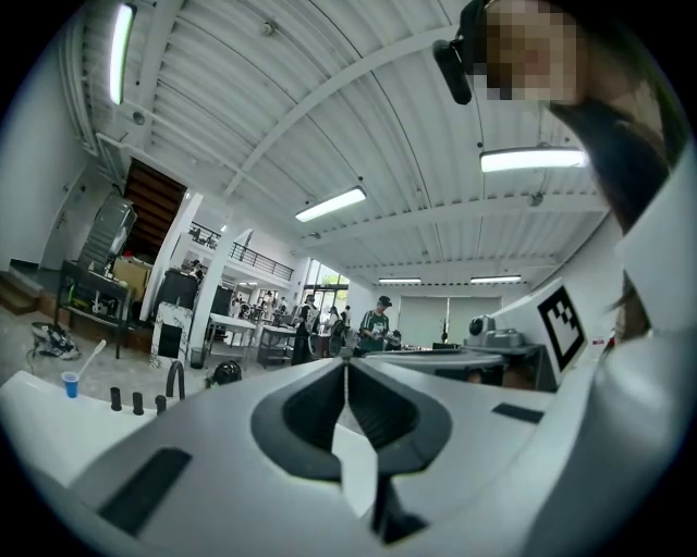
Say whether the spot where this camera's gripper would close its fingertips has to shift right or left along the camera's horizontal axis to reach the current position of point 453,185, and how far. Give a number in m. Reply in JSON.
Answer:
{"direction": "right", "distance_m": 1.274}

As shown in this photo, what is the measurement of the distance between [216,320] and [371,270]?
3676 mm

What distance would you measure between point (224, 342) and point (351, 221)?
125.82 inches

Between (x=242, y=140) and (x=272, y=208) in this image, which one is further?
(x=272, y=208)

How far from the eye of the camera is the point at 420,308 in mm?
4204

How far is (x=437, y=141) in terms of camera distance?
117.2cm

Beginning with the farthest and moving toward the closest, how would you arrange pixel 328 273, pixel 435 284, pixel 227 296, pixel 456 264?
pixel 328 273, pixel 435 284, pixel 456 264, pixel 227 296

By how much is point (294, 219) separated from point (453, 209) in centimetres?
264.4

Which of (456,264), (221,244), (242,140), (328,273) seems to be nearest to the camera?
(242,140)

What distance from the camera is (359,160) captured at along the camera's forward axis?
1589mm

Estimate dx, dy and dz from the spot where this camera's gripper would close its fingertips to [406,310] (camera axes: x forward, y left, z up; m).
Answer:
(4.181, -1.666, -0.857)

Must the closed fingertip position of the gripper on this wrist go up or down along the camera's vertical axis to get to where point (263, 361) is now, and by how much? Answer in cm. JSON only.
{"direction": "down", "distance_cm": 155.6}

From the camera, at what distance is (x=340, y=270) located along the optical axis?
4.433 meters

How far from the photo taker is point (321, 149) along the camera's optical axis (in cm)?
151.4

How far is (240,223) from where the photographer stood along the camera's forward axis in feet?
8.284

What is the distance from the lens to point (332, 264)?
427.3 centimetres

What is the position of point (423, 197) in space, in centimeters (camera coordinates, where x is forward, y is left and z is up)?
(190.1, -101.1, 105.3)

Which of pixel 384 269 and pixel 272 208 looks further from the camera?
pixel 384 269

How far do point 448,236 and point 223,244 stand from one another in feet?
12.475

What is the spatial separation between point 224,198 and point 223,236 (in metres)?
0.652

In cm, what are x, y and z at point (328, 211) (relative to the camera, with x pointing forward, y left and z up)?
(209.5, 23.3, 88.7)

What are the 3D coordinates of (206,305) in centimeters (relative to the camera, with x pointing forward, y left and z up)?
(205.2, 214.0, -42.5)

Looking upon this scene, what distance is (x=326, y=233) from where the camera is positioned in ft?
10.387

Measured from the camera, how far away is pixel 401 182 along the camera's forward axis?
1765 mm

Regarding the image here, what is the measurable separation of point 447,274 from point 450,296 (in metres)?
0.679

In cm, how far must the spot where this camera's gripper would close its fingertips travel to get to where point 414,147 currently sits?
192.1
